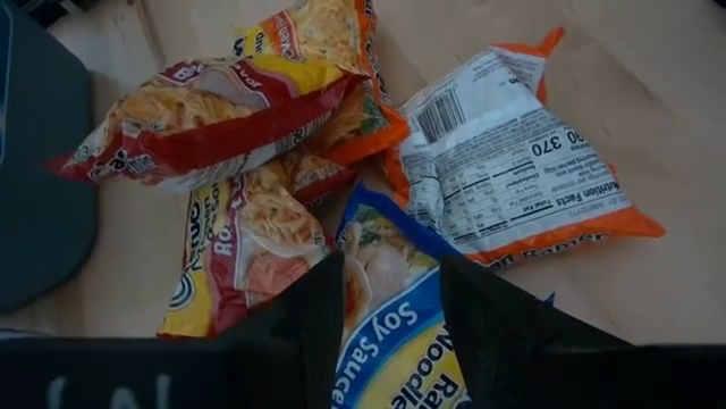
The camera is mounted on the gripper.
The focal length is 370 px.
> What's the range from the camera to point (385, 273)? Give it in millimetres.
166mm, roughly.
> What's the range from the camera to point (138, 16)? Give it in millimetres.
375mm, roughly.
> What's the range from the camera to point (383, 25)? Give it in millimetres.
269mm, roughly.
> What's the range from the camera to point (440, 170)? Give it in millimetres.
189mm, roughly.
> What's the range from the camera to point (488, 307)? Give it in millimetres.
74mm, roughly.
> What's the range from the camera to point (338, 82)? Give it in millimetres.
196mm, roughly.
